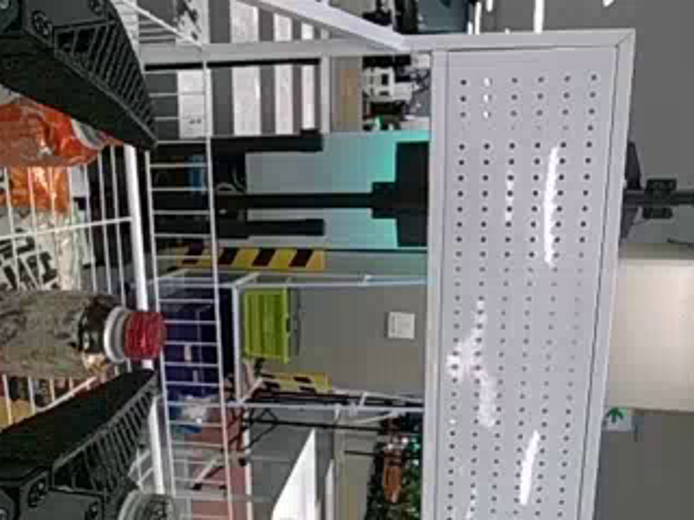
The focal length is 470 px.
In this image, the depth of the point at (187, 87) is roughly 2.1 m.
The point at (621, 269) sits 2.0 m from the camera.
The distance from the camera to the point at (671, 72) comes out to 2.7 m.
